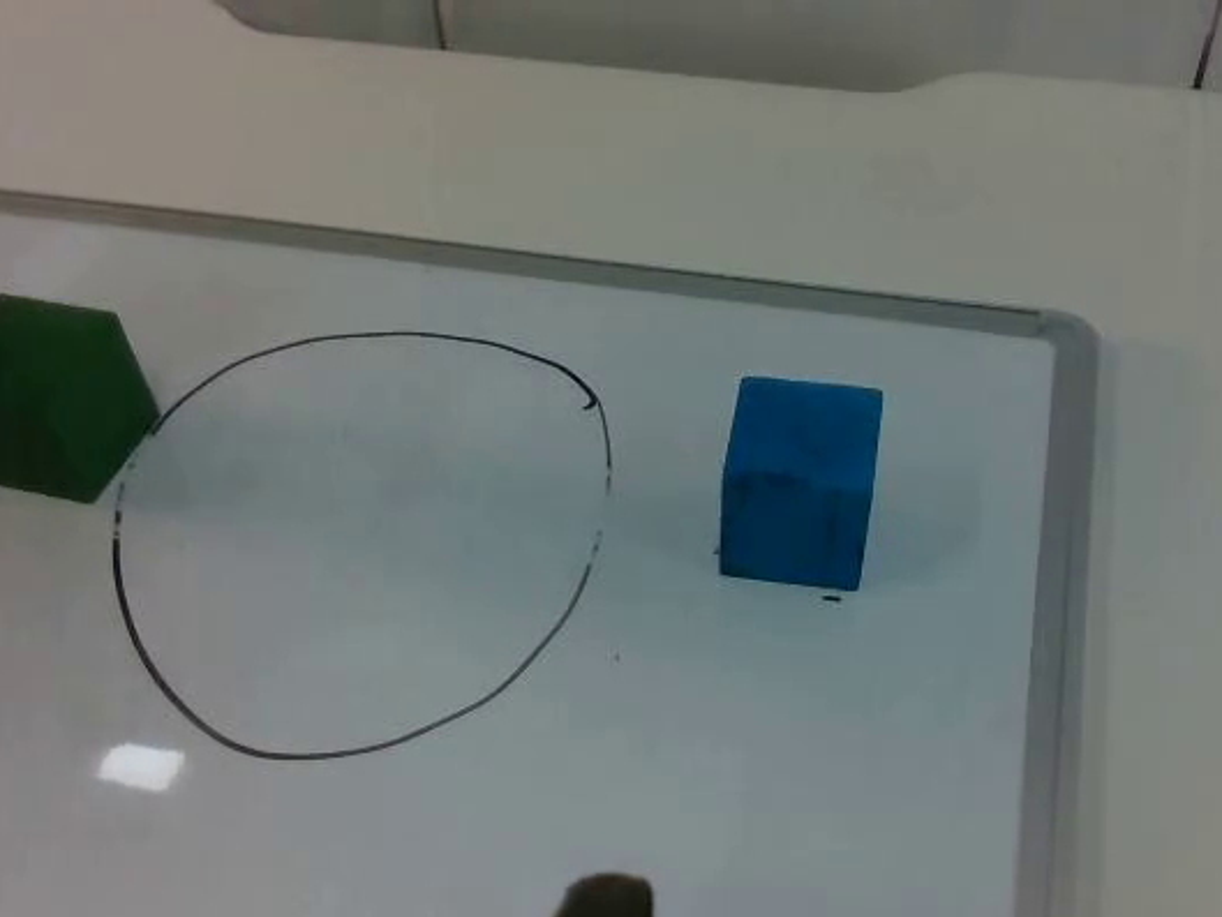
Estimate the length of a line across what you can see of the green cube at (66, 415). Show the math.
Actual size ≈ 6.8 cm
Endpoints: (66, 306), (66, 497)
Size in the image = 497 − 306 = 191 px
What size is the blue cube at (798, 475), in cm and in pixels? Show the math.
Actual size ≈ 6.9 cm
Endpoints: (787, 583), (809, 381)
Size in the image = √((809 − 787)² + (583 − 381)²) = 203 px
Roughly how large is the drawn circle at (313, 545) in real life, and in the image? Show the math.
Actual size ≈ 17.2 cm
Endpoints: (112, 545), (599, 545)
Size in the image = 599 − 112 = 487 px
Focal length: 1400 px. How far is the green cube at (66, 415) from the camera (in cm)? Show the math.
Distance = focal length × actual size ÷ size in the image = 1400 × 6.8 ÷ 191 = 49.8 cm
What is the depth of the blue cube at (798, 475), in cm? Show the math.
Distance = focal length × actual size ÷ size in the image = 1400 × 6.9 ÷ 203 = 47.6 cm
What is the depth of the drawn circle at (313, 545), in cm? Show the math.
Distance = focal length × actual size ÷ size in the image = 1400 × 17.2 ÷ 487 = 49.4 cm
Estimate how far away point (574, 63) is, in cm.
76.0
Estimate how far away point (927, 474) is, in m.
0.519
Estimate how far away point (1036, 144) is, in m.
0.668
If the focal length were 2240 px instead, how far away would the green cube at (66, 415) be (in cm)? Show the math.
Distance = focal length × actual size ÷ size in the image = 2240 × 6.8 ÷ 191 = 79.7 cm
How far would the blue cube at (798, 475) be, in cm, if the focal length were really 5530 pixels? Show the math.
Distance = focal length × actual size ÷ size in the image = 5530 × 6.9 ÷ 203 = 188.0 cm
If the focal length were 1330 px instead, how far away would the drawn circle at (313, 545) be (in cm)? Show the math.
Distance = focal length × actual size ÷ size in the image = 1330 × 17.2 ÷ 487 = 47.0 cm
